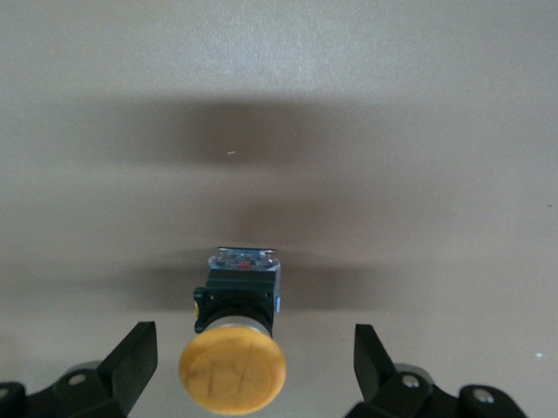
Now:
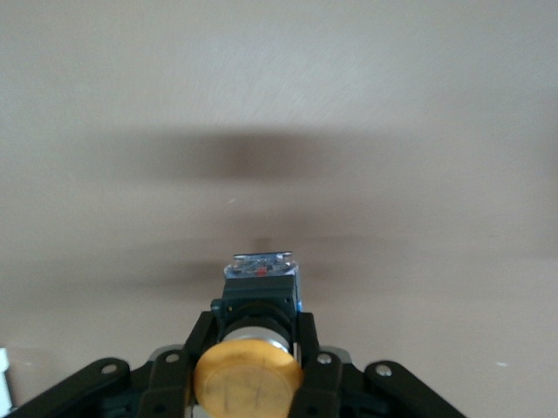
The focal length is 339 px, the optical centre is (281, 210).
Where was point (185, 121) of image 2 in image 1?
[170, 48]
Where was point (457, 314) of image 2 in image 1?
[492, 299]
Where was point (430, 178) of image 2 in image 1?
[477, 132]
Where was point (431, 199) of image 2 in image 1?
[475, 160]
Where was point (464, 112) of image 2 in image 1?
[528, 47]
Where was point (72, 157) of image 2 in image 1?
[23, 92]
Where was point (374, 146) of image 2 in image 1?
[411, 89]
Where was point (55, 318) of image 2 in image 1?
[12, 297]
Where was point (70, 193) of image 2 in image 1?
[22, 141]
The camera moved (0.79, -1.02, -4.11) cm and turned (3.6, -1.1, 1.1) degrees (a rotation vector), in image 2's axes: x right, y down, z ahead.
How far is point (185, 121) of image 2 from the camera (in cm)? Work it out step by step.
In image 1: (170, 48)
Lens distortion: small
Corrected for the turn = (170, 48) rotated by (-3.6, 1.1, -1.1) degrees = (177, 76)
Shift in y = 76 − 121 = -45 px
Pixels from centre = 76 − 210 = -134 px
Depth = (focal length × move down − pixels from centre × move ahead) / shift = (339 × (-1.02) − (-134) × (-4.11)) / (-45) = (-345.78 − 550.74) / (-45) = -896.52 / (-45) = 19.9 cm
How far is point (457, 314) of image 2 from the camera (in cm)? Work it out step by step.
In image 1: (492, 299)
Lens distortion: small
Corrected for the turn = (492, 299) rotated by (-3.6, 1.1, -1.1) degrees = (507, 319)
Shift in x = 507 − 457 = 50 px
Pixels from centre = 507 − 281 = 226 px
Depth = (focal length × move right − pixels from centre × move ahead) / shift = (339 × 0.79 − 226 × (-4.11)) / 50 = (267.81 − (-928.86)) / 50 = 1196.67 / 50 = 23.9 cm
